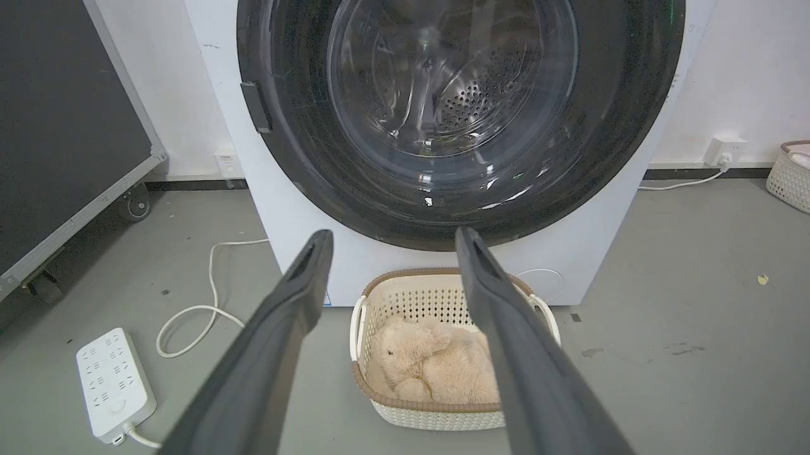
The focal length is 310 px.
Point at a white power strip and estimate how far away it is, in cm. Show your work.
Position in the image: (119, 399)
Opposite edges: (85, 399), (144, 375)
Span in pixels = √((144 - 85)² + (399 - 375)²) = 64 px
Actual span ≈ 11.1 cm
Depth = focal length × actual span / span in pixels = 310 × 11.1 / 64 = 53.8 cm
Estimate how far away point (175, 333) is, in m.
0.679
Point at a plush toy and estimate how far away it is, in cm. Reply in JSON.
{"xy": [431, 356], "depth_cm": 49.1}
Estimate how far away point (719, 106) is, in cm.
89.4
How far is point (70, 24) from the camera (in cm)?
74.3
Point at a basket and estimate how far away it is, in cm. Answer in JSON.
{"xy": [417, 292], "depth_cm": 59.5}
